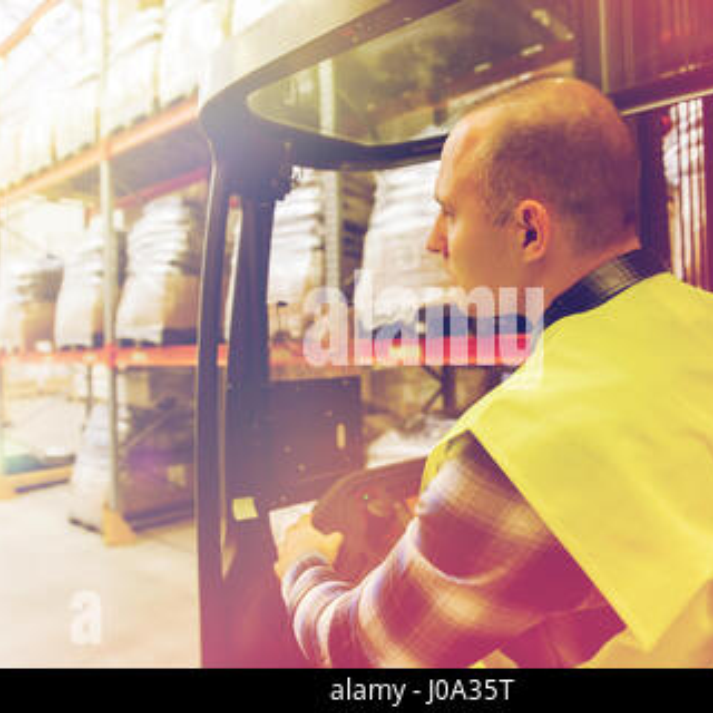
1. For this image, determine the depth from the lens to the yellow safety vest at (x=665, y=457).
About 0.96 m from the camera.
